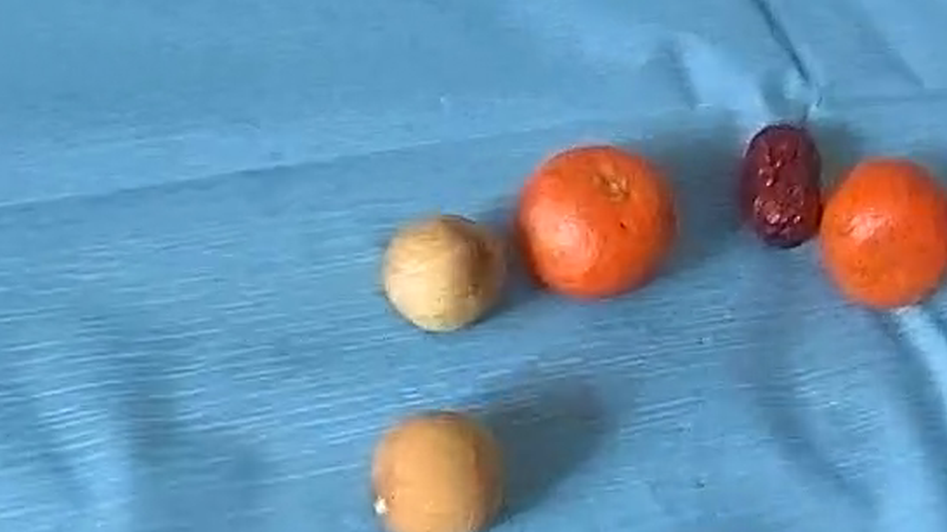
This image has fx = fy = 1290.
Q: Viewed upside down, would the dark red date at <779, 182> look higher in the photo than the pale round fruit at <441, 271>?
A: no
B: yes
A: A
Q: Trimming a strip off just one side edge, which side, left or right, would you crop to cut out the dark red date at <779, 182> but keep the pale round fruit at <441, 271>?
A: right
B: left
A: A
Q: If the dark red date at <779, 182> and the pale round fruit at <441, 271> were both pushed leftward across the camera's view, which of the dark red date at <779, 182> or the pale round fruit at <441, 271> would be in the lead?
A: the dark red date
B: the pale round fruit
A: B
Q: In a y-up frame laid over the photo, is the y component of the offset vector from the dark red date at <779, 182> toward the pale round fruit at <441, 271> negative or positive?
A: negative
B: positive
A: A
